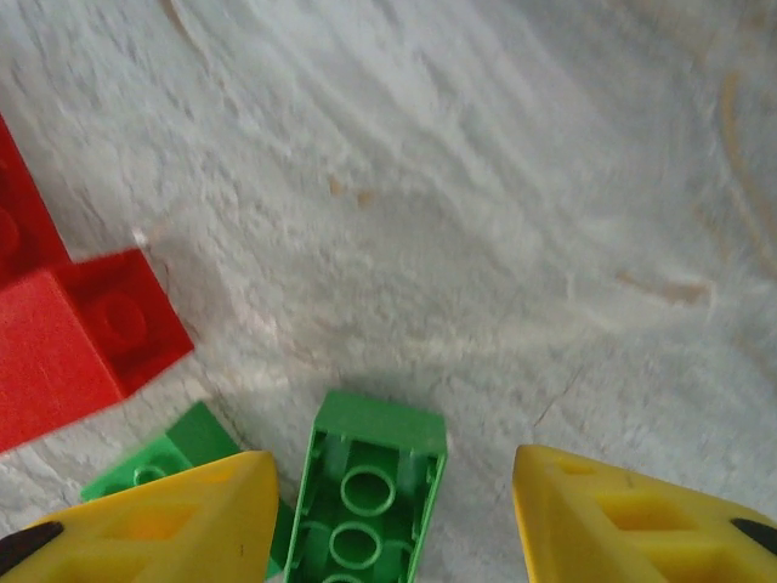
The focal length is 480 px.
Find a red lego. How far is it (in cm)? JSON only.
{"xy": [90, 328], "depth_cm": 9.8}
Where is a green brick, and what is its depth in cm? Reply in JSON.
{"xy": [376, 452], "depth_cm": 11.5}
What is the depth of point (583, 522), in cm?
6.3
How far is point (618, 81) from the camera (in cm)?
10.7
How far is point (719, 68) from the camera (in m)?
0.105
